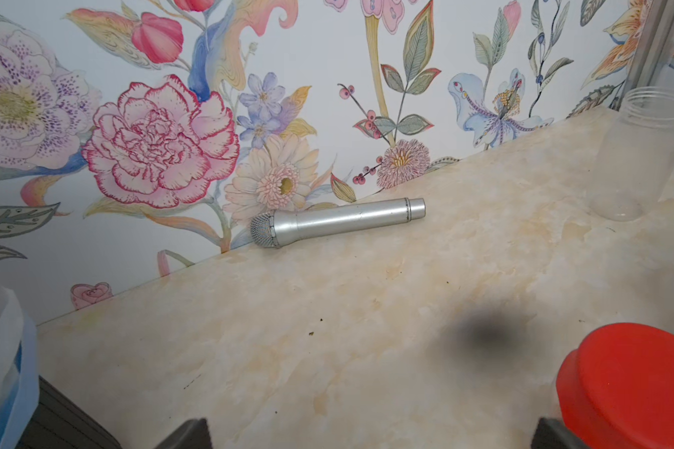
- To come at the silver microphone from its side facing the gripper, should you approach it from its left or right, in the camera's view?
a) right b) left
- a) right
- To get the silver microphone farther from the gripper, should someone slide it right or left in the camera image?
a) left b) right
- a) left
